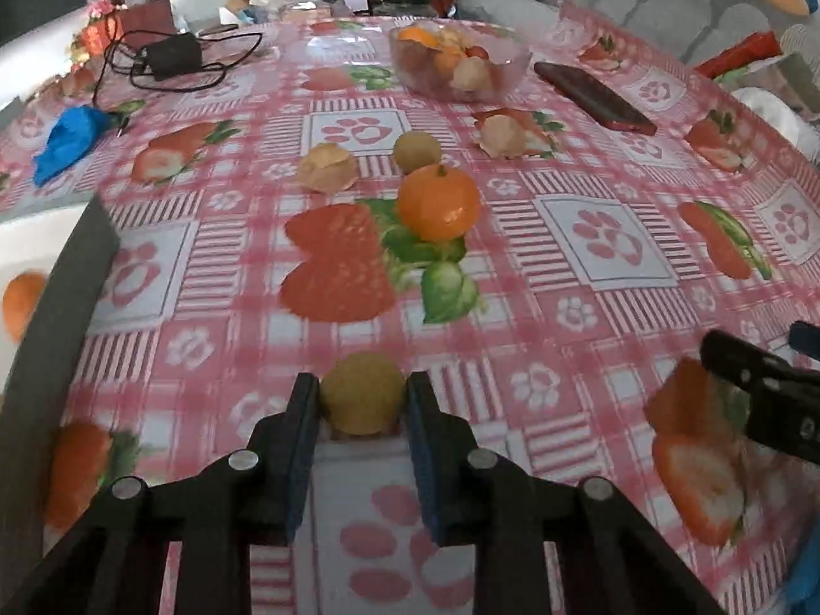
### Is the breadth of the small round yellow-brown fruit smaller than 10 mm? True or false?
False

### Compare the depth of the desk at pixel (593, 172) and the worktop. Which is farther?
the desk

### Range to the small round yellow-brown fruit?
About 105 mm.

